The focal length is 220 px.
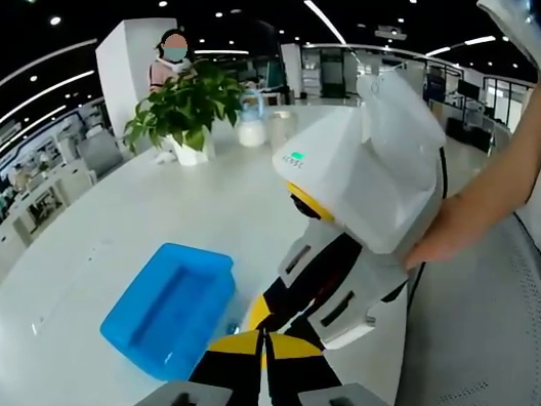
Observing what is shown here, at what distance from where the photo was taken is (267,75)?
1.631 m

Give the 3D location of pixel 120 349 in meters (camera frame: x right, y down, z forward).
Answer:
(-0.167, 0.156, 0.155)

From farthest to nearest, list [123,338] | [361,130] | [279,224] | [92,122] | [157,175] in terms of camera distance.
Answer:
1. [92,122]
2. [157,175]
3. [279,224]
4. [123,338]
5. [361,130]

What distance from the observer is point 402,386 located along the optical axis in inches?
5.38

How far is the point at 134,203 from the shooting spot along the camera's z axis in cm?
53.5

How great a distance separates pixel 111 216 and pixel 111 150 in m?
1.920

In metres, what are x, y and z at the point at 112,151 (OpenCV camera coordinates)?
(-1.680, -0.607, 1.832)

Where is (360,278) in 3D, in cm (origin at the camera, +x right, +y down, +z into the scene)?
(5.2, 4.2, 11.2)

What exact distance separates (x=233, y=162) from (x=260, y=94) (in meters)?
0.254

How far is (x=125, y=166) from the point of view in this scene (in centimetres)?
88.8

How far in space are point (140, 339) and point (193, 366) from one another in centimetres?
8.8

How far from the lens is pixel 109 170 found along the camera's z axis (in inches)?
68.39

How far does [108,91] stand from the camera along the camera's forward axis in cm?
218.2

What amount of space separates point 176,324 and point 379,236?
0.881 feet

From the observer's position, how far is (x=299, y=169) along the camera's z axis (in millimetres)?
89

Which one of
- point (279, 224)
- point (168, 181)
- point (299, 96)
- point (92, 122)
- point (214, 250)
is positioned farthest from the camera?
point (299, 96)

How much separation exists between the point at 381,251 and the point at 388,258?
0.027 meters

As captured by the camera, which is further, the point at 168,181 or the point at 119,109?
the point at 119,109

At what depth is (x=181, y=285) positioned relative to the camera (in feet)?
0.942

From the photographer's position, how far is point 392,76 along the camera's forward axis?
6.7cm

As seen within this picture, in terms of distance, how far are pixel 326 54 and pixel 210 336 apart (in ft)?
19.819

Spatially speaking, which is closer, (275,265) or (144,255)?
(275,265)

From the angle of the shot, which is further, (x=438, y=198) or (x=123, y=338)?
(x=123, y=338)
